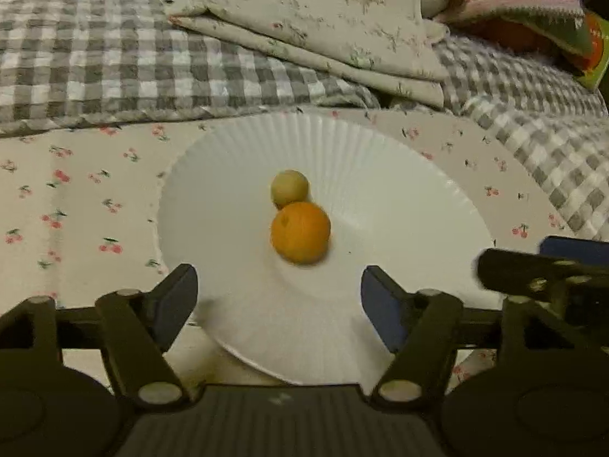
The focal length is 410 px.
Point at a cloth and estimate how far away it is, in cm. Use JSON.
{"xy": [353, 24], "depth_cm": 47.2}
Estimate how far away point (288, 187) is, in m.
0.272
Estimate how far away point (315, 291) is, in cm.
23.9
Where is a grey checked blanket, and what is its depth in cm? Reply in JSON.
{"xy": [573, 156], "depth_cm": 33.4}
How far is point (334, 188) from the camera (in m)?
0.296
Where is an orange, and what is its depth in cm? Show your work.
Pixel: (301, 225)
Edge pixels: (296, 263), (303, 201)
Apparent size = √((303 - 296)² + (263 - 201)²) = 62 px
True size ≈ 3.8 cm
Depth = focal length × true size / apparent size = 410 × 3.8 / 62 = 25.1 cm
